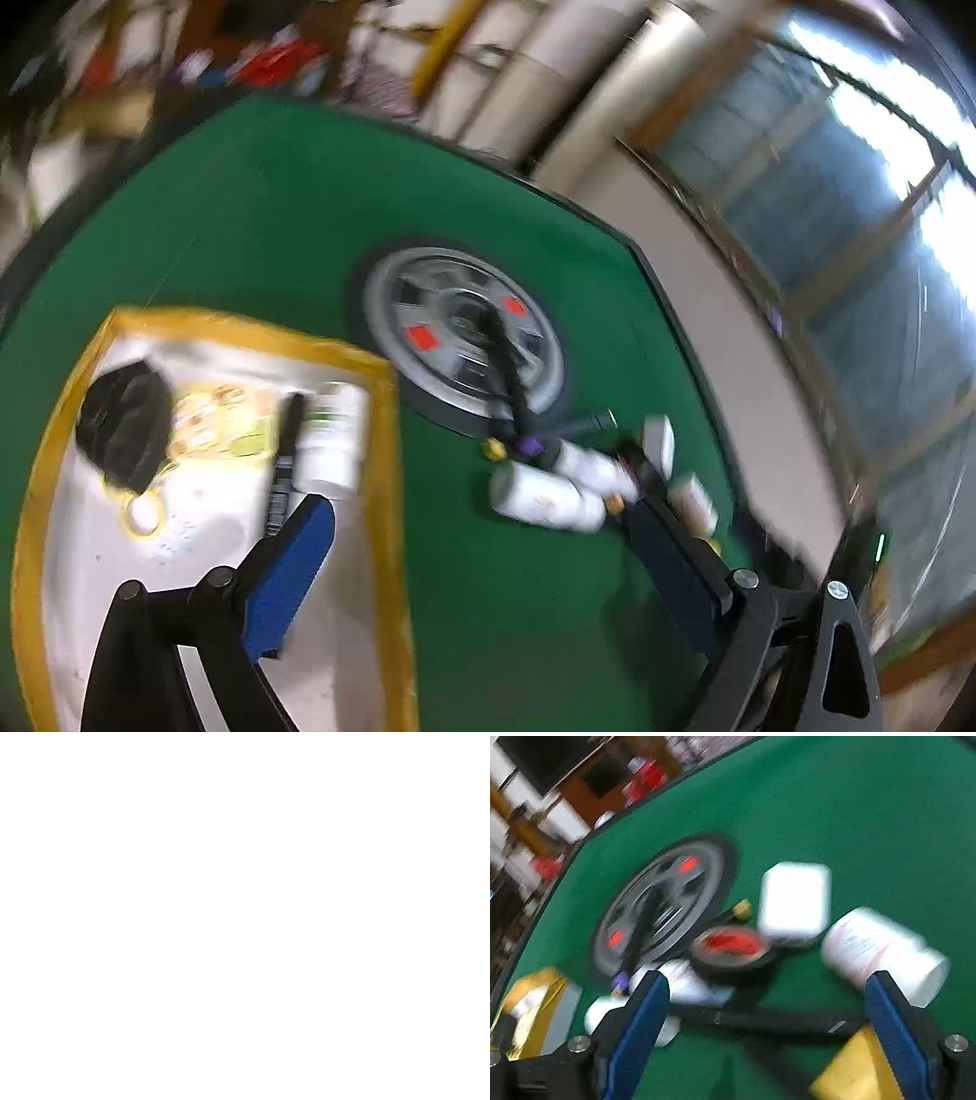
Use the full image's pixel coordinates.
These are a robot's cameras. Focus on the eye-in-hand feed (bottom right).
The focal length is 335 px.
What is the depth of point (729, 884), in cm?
31.5
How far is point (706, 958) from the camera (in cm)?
19.4
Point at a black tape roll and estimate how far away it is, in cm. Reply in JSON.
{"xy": [732, 948], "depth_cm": 20.1}
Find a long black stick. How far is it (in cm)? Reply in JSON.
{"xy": [770, 1016], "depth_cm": 17.1}
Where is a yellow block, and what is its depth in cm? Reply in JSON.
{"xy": [857, 1084], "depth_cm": 10.9}
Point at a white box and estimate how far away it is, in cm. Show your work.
Pixel: (794, 901)
Edge pixels: (759, 902), (830, 907)
Apparent size = √((830 − 759)² + (907 − 902)²) = 71 px
True size ≈ 4.5 cm
Depth = focal length × true size ÷ apparent size = 335 × 4.5 ÷ 71 = 21.2 cm
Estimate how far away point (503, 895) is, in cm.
151.1
